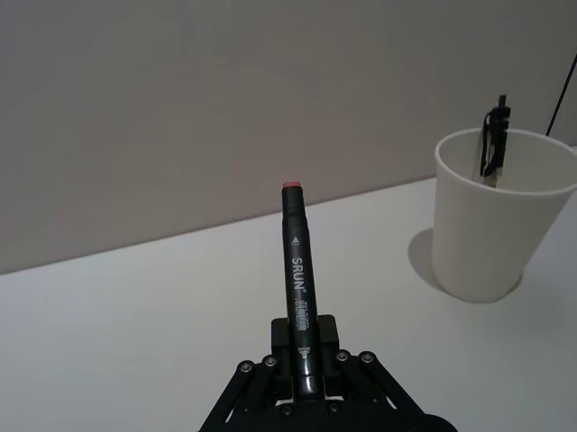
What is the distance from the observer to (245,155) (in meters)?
0.345

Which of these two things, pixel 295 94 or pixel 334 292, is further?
pixel 295 94

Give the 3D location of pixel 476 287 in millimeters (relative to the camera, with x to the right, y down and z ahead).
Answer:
(136, 56, 258)

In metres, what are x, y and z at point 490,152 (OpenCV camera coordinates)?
(0.144, -0.042, 0.253)

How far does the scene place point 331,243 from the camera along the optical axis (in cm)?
33.9

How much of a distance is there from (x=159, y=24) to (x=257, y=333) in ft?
0.800

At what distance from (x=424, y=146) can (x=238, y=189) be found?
20.9 centimetres

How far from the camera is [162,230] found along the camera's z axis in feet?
1.196

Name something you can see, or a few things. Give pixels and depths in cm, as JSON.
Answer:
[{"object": "white paper cup", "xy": [491, 225], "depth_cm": 21.7}]

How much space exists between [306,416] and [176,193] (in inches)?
10.83

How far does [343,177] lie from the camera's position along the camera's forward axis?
1.274 feet

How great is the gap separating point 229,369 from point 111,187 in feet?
0.652

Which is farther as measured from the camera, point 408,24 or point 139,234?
point 139,234

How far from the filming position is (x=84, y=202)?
0.328 meters

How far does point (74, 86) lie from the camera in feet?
0.898

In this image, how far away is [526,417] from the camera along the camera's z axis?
0.205m

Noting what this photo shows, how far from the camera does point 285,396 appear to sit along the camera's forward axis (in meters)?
0.144

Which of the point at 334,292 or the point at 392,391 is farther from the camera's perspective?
the point at 334,292
